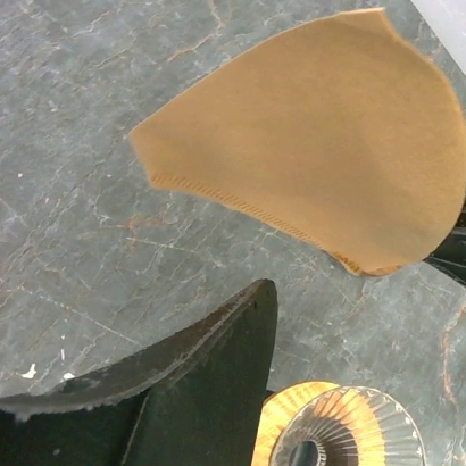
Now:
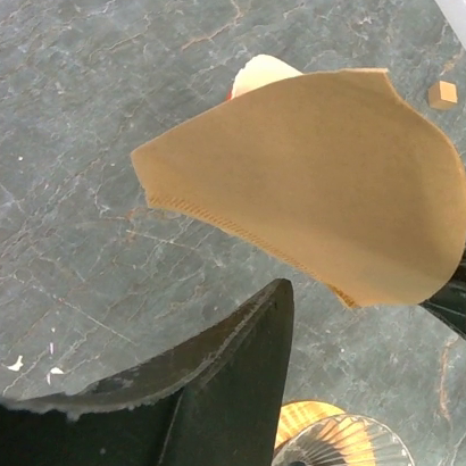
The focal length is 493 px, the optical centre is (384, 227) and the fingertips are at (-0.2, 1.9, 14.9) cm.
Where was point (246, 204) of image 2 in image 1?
[242, 175]
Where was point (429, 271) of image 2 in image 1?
[431, 222]
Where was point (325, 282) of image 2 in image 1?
[330, 250]
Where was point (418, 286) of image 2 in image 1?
[422, 241]
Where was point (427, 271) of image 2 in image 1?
[430, 222]
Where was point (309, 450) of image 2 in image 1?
[316, 428]
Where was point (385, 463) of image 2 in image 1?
[392, 432]
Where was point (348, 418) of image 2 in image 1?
[352, 390]
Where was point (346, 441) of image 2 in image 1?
[351, 415]
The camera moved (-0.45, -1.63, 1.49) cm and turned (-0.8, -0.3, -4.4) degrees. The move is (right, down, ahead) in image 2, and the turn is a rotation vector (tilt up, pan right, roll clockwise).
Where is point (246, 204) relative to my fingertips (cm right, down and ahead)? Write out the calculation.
In image 1: (242, 175)
Lens distortion: small
With the camera's turn undone = (242, 175) rotated by (0.8, 0.3, 4.4) degrees = (249, 157)
Parallax in y = 157 - 204 = -47 px
Pixels from centre = 157 - 227 = -70 px
Depth = (focal length * move down - pixels from centre * move ahead) / parallax = (493 * (-1.63) - (-70) * 1.49) / (-47) = (-803.59 - (-104.3)) / (-47) = -699.29 / (-47) = 14.9 cm
Right of the camera = (x - centre x) * depth / focal length = (246 - 384) * 14.9 / 493 = -4.2 cm
Down from the camera = (y - centre y) * depth / focal length = (204 - 227) * 14.9 / 493 = -0.7 cm
Offset = (right, down, depth) - fingertips = (-4.2, -0.7, 14.9) - (-0.2, 1.9, 14.9) = (-4.0, -2.6, 0.0) cm
Between the fingers? no
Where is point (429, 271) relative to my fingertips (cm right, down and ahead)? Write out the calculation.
In image 1: (431, 222)
Lens distortion: small
With the camera's turn undone = (431, 222) rotated by (0.8, 0.3, 4.4) degrees = (434, 219)
Parallax in y = 219 - 271 = -52 px
Pixels from centre = 219 - 227 = -8 px
Depth = (focal length * move down - pixels from centre * move ahead) / parallax = (493 * (-1.63) - (-8) * 1.49) / (-52) = (-803.59 - (-11.92)) / (-52) = -791.67 / (-52) = 15.2 cm
Right of the camera = (x - centre x) * depth / focal length = (429 - 384) * 15.2 / 493 = 1.4 cm
Down from the camera = (y - centre y) * depth / focal length = (271 - 227) * 15.2 / 493 = 1.4 cm
Offset = (right, down, depth) - fingertips = (1.4, 1.4, 15.2) - (-0.2, 1.9, 14.9) = (1.6, -0.5, 0.3) cm
Between the fingers? maybe
